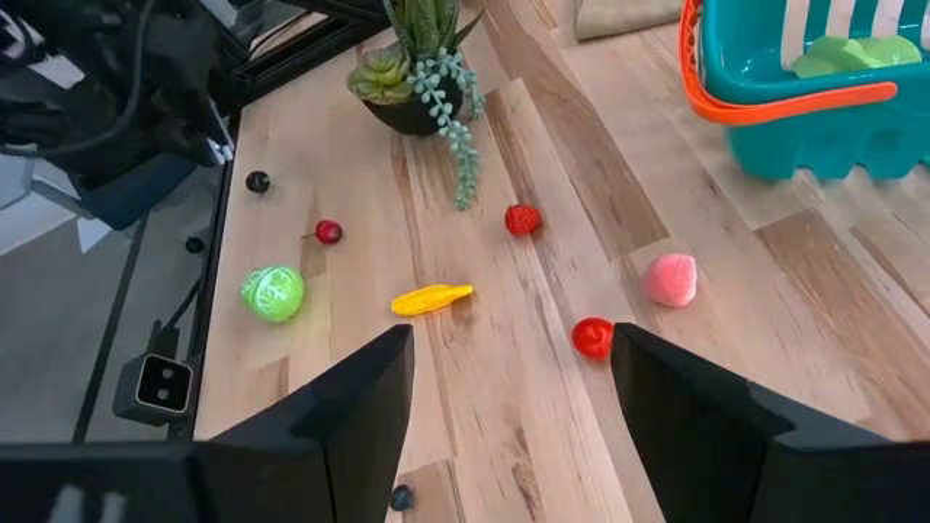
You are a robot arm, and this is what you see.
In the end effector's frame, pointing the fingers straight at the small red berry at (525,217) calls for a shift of 1.0 in to the right and 1.4 in down.
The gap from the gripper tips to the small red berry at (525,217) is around 9.6 in.
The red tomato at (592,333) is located 7.3 in from the end effector's fingertips.
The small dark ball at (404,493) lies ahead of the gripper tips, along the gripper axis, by 4.9 in.
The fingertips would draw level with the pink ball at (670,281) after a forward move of 6.1 in.
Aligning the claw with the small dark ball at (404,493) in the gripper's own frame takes 2.1 in to the left and 7.0 in down.
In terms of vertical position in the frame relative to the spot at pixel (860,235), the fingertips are further down.
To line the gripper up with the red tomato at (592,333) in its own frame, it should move 2.3 in to the right and 3.3 in down.
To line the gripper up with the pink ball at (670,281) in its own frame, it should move 4.0 in to the right and 2.0 in down.
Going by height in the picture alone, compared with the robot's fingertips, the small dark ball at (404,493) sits lower.
